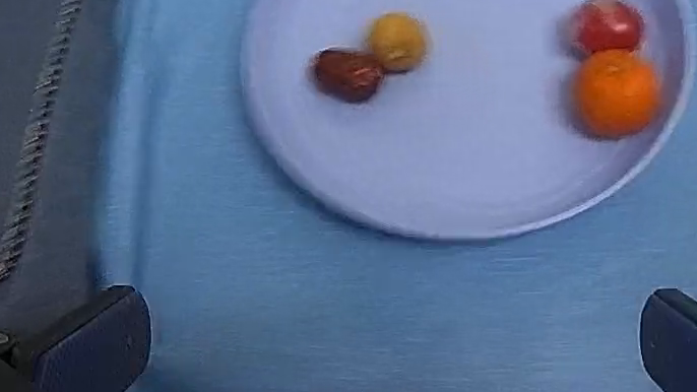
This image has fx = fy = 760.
The red fruit at (x=600, y=26) stays where it is. Does the orange at (x=617, y=86) need to move up or down in the image to get there?
Up
Is the width of the orange at (x=617, y=86) shorter than 0.056 m? Reply YES or NO.
YES
